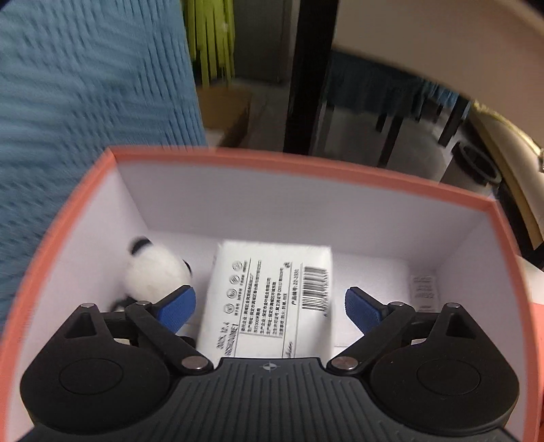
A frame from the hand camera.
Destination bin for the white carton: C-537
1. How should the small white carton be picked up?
Gently by its sides, without crushing it
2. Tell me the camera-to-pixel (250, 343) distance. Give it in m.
0.147 m
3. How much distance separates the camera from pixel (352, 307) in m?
0.129 m
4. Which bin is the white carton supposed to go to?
C-537
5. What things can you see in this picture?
A pink-rimmed open box holding a white printed carton and a small black-and-white object, two black gripper fingers, blue fabric, and some blurry furniture legs behind.
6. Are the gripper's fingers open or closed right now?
Open
